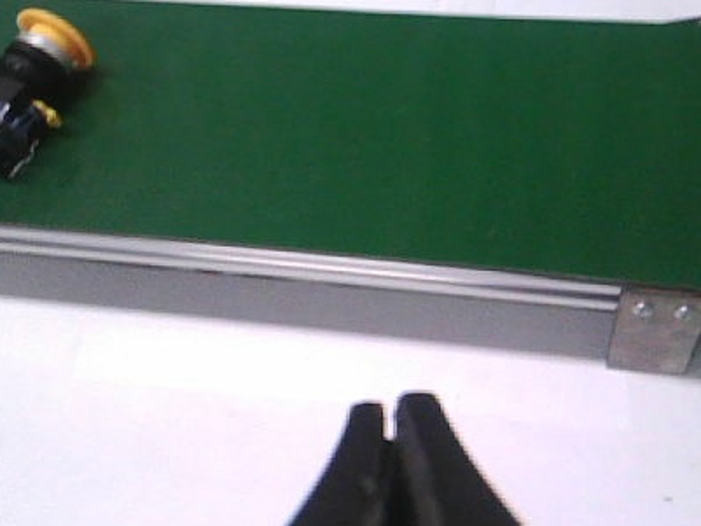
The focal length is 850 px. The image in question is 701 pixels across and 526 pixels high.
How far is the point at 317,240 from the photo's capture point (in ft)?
1.17

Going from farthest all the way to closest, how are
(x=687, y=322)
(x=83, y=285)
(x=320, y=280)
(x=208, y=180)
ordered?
(x=83, y=285) → (x=208, y=180) → (x=320, y=280) → (x=687, y=322)

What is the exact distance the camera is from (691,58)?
14.89 inches

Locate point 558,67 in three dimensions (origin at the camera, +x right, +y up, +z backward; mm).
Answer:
(96, 90, -386)

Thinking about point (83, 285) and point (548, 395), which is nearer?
point (548, 395)

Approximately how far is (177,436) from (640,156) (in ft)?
0.78

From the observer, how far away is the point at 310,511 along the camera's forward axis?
8.6cm

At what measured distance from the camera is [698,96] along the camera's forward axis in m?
0.37

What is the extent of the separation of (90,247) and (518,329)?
0.630ft

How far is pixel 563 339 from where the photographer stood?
0.38 metres

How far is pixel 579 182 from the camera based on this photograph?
351 mm

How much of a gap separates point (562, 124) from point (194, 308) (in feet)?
0.64

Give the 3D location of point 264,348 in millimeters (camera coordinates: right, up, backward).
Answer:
(-40, -40, -409)

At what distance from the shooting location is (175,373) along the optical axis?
0.41m

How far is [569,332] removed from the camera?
384 mm

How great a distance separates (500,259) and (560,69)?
0.350 ft

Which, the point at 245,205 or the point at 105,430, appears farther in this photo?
the point at 105,430

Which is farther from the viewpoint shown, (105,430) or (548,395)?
(105,430)

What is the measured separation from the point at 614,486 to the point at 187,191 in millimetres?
218

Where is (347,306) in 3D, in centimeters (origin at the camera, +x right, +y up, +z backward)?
(-0.2, -2.1, -41.4)

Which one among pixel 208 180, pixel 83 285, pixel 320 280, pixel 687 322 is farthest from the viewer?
pixel 83 285

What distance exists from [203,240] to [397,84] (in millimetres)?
115

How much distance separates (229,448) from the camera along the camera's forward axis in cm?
38.4
